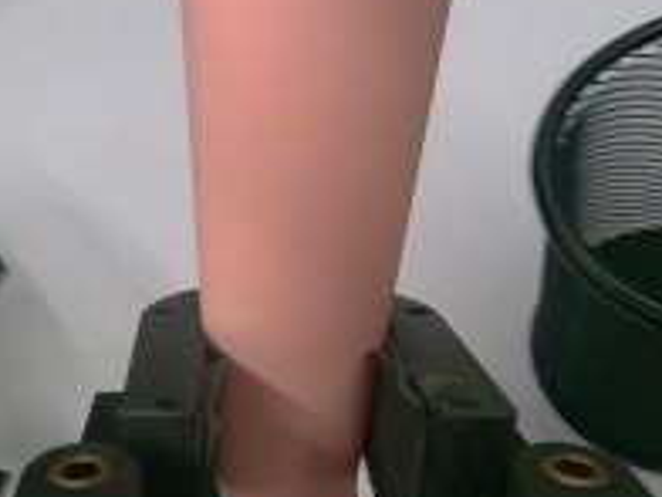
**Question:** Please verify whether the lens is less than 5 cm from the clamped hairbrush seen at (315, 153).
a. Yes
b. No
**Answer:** b. No

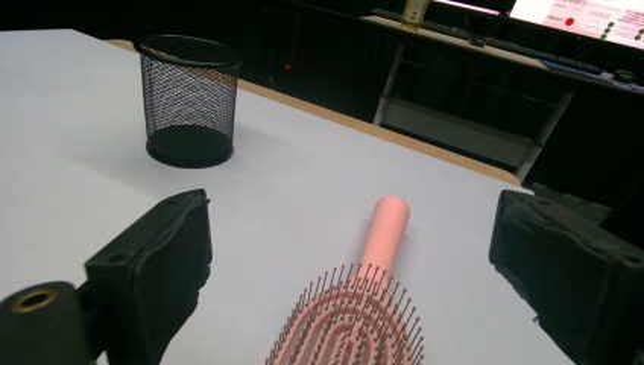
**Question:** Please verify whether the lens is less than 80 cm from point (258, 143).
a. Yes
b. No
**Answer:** a. Yes

